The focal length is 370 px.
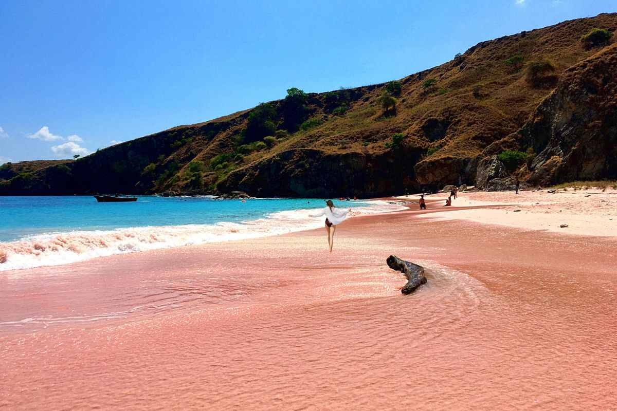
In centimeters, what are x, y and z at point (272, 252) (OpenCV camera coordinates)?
(-99, 130, 1038)

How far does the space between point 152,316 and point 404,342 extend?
3.21 metres

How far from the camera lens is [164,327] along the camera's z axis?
4.36 m

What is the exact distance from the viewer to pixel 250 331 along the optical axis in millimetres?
4027

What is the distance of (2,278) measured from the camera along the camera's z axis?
7.57 meters

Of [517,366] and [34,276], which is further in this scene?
[34,276]

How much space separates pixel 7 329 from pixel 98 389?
2.53 metres

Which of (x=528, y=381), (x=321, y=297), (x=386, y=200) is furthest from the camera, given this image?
(x=386, y=200)

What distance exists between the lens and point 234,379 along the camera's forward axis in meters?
2.92

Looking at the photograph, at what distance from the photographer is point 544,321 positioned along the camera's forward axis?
13.2ft

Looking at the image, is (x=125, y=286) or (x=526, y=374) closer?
(x=526, y=374)

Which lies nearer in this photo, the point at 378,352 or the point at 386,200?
the point at 378,352

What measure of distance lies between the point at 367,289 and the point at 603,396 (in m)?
3.43

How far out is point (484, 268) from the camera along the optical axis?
7047 millimetres

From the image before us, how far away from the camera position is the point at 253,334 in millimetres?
3938

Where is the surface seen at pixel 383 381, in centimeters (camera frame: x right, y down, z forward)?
(55, 130, 277)

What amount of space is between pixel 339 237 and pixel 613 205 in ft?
46.5

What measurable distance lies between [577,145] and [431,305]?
52.6 meters

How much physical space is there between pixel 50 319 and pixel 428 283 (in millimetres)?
5269

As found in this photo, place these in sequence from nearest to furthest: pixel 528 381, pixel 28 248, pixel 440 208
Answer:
pixel 528 381, pixel 28 248, pixel 440 208

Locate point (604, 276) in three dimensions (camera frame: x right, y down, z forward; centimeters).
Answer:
(480, 115, 607)

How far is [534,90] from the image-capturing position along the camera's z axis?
2886 inches

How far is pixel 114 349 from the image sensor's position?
3686 millimetres
